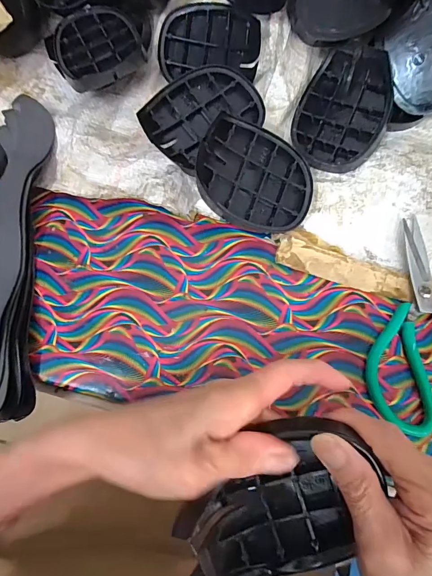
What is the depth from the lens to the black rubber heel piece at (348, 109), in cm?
34.8
